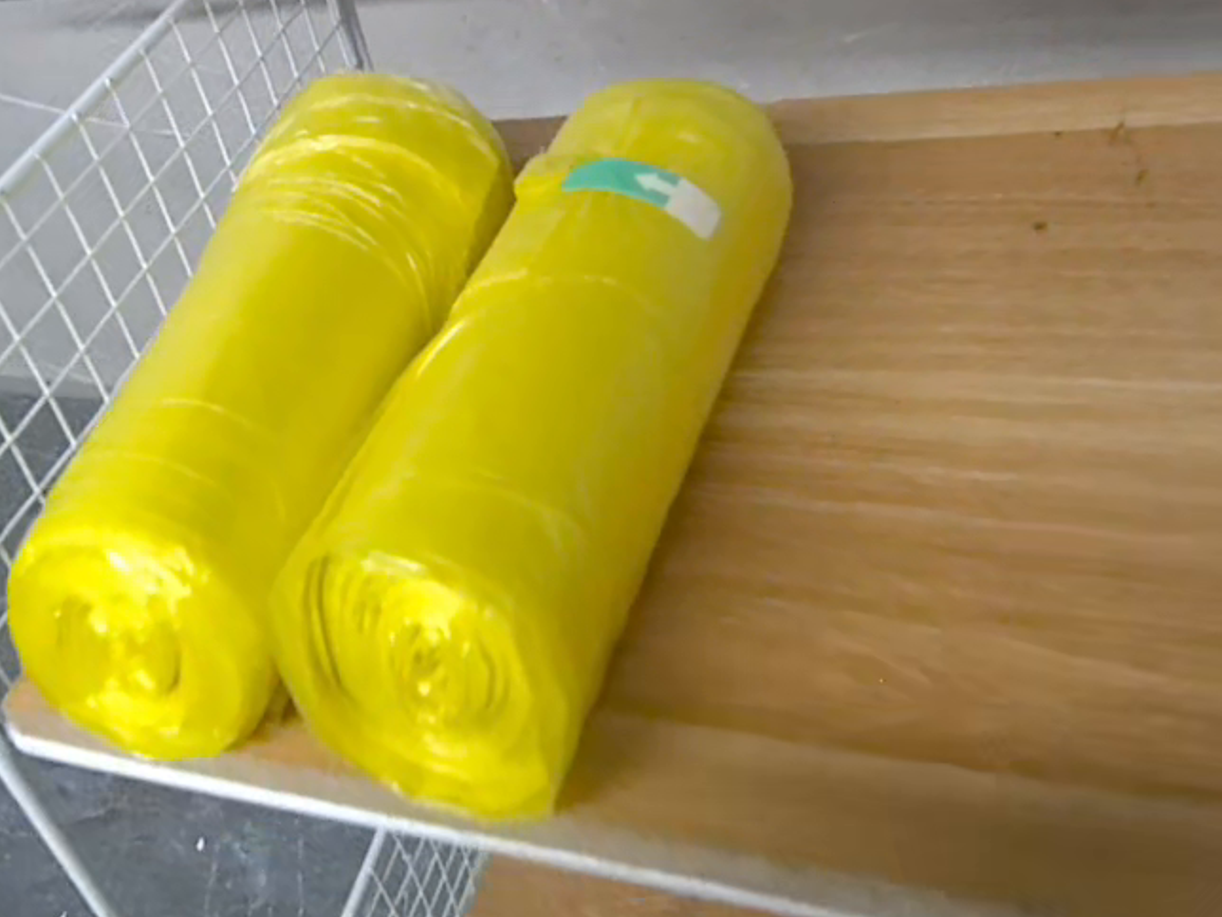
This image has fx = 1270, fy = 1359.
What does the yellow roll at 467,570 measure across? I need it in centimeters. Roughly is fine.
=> Best guess: 5 centimeters.
